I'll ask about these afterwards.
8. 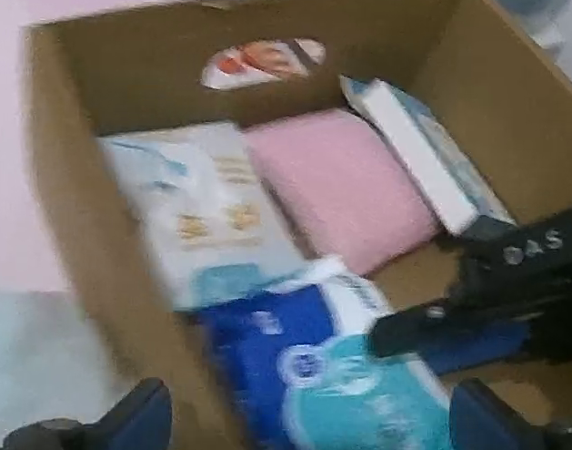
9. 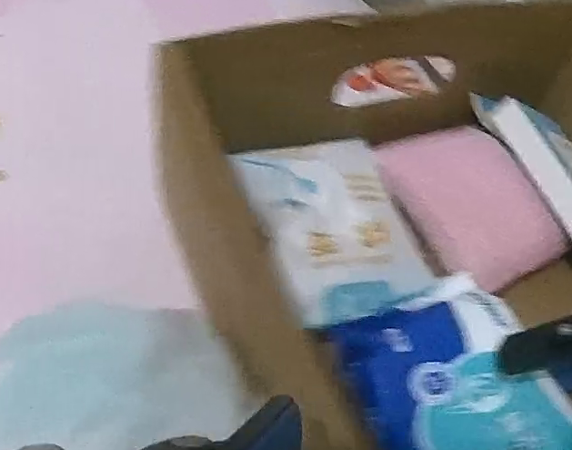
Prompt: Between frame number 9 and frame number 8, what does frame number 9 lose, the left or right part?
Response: right

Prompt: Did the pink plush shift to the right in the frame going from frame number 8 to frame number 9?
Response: yes

